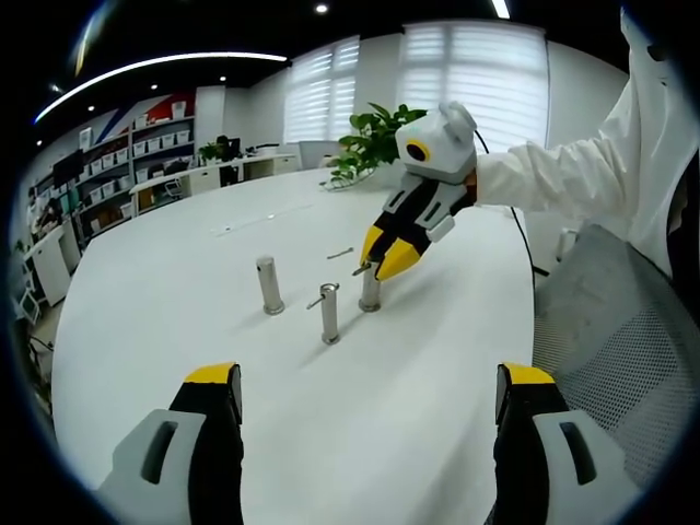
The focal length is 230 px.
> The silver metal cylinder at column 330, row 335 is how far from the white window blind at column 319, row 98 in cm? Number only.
379.7
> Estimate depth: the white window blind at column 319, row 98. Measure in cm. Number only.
284.9
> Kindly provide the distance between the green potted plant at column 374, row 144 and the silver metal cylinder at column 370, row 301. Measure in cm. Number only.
72.0
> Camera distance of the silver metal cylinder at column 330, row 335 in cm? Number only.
21.6
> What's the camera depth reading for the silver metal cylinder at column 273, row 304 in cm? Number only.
24.3
